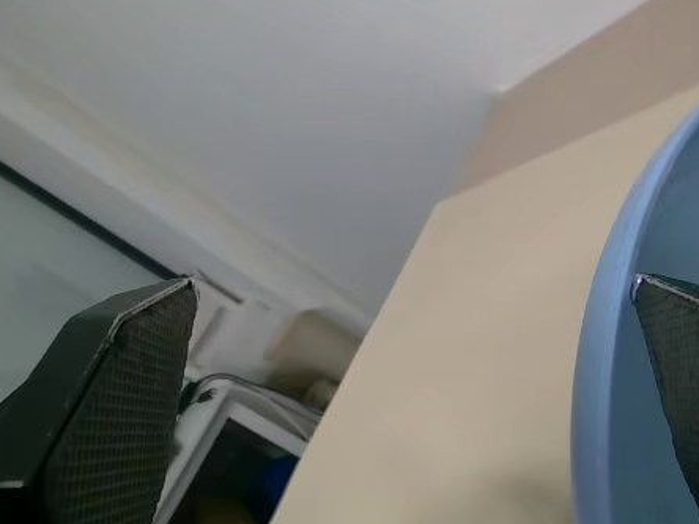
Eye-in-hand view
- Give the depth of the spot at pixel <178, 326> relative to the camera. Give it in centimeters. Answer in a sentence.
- The spot at pixel <178, 326> lies at roughly 9.3 cm from the camera.
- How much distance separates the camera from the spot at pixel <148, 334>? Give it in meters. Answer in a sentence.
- From the viewpoint of this photo, the spot at pixel <148, 334> is 0.081 m away.
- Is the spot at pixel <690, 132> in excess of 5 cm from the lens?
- Yep.
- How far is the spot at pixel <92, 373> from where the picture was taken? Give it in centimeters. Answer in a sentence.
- Relative to the camera, the spot at pixel <92, 373> sits at a depth of 6.6 cm.
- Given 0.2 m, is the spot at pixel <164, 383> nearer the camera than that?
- Yep.
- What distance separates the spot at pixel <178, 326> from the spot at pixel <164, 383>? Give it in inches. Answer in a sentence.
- A string stretched from the spot at pixel <178, 326> to the spot at pixel <164, 383> would measure 0.4 in.
